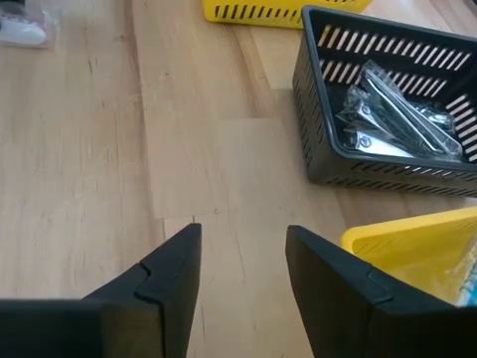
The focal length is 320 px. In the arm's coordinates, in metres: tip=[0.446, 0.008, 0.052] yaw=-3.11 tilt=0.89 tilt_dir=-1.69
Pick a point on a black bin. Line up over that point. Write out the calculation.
Black bin: at (453, 71)
Where the gripper would land: (217, 280)
Gap right in the picture ≈ 0.171 m
Gap up in the picture ≈ 0.151 m
Picture right, in the arm's axes = (cos(yaw), sin(yaw)) = (cos(-3.11), sin(-3.11)) = (-1.000, -0.032)
Picture up, in the arm's axes = (-sin(yaw), cos(yaw)) = (0.032, -1.000)
Move = gap right · picture right + gap up · picture up = 0.171 · (-1.000, -0.032) + 0.151 · (0.032, -1.000) = (-0.166, -0.156) m
Target = tip + move = (0.446, 0.008) + (-0.166, -0.156) = (0.280, -0.148) m
Length of the move = √((-0.166)² + (-0.156)²) = 0.228 m
Lined up before the move (within 0.02 m)? 0.228 ≥ 0.02, so no
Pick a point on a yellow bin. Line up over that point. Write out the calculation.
Yellow bin: at (415, 247)
Where the gripper would land: (217, 280)
Gap right in the picture ≈ 0.094 m
Gap up in the picture ≈ 0.013 m
Picture right, in the arm's axes = (cos(yaw), sin(yaw)) = (cos(-3.11), sin(-3.11)) = (-1.000, -0.032)
Picture up, in the arm's axes = (-sin(yaw), cos(yaw)) = (0.032, -1.000)
Move = gap right · picture right + gap up · picture up = 0.094 · (-1.000, -0.032) + 0.013 · (0.032, -1.000) = (-0.094, -0.016) m
Target = tip + move = (0.446, 0.008) + (-0.094, -0.016) = (0.352, -0.008) m
Length of the move = √((-0.094)² + (-0.016)²) = 0.095 m
Lined up before the move (within 0.02 m)? 0.095 ≥ 0.02, so no
